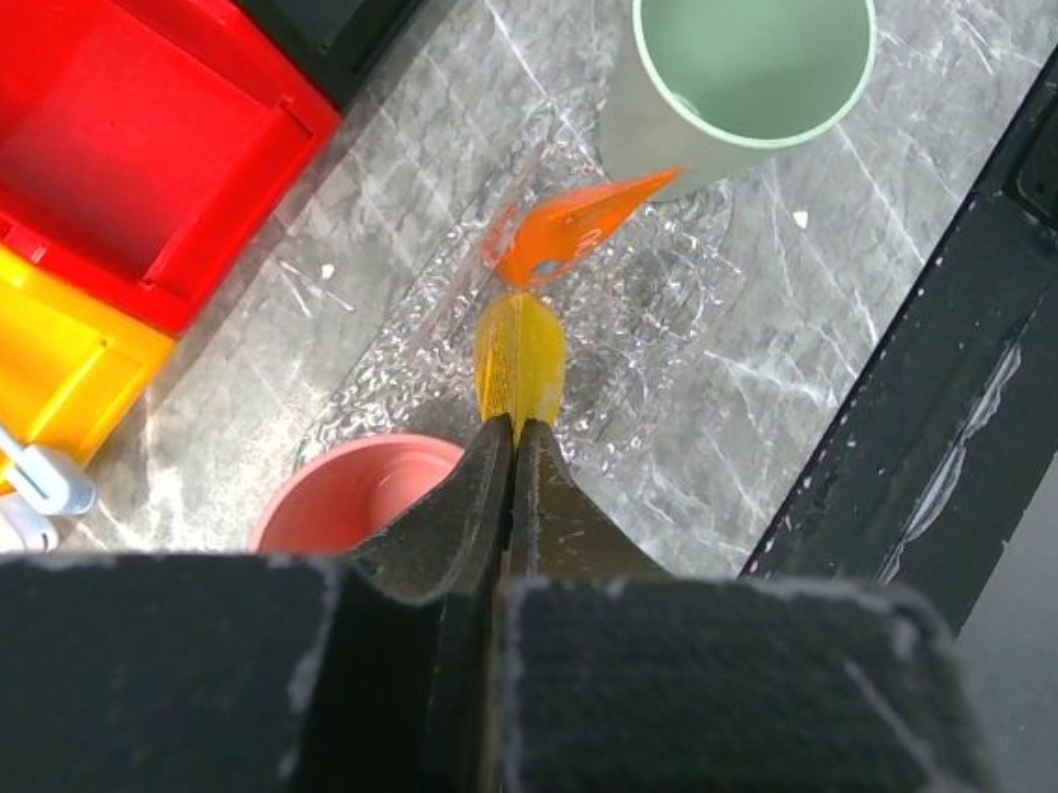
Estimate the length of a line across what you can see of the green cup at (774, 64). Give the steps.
True span ≈ 8.5 cm
Edge pixels: (626, 27), (863, 87)
Apparent span = √((863 − 626)² + (87 − 27)²) = 244 px
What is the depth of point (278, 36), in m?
0.29
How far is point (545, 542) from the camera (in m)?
0.09
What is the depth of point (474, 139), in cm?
36.3
